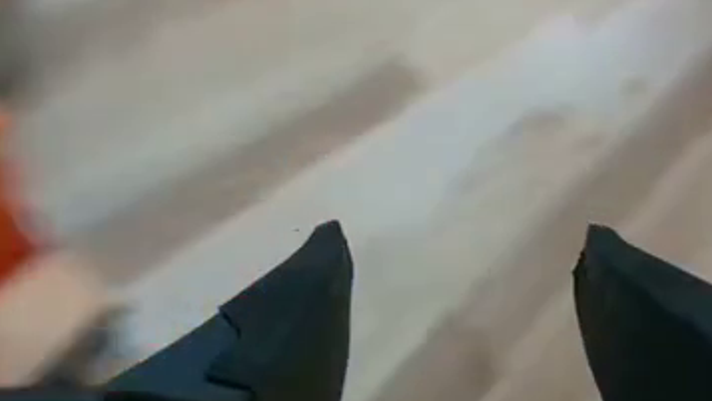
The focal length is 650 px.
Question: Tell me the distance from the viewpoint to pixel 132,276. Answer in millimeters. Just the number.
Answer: 265

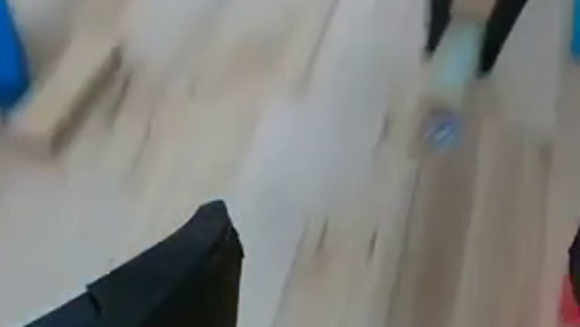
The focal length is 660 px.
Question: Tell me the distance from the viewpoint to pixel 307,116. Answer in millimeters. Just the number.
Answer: 392

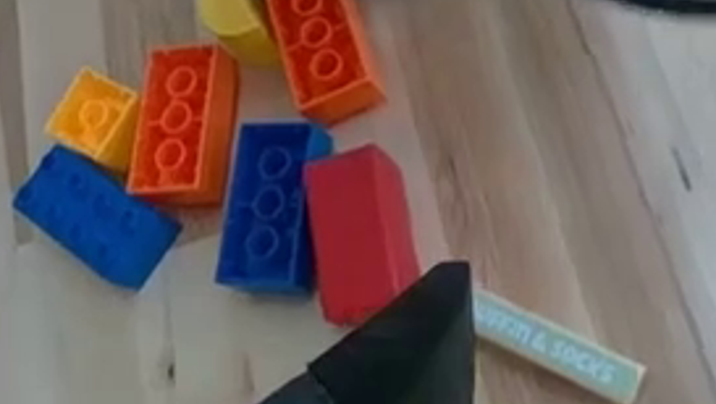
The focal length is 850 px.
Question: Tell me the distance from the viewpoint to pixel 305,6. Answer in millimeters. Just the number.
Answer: 361

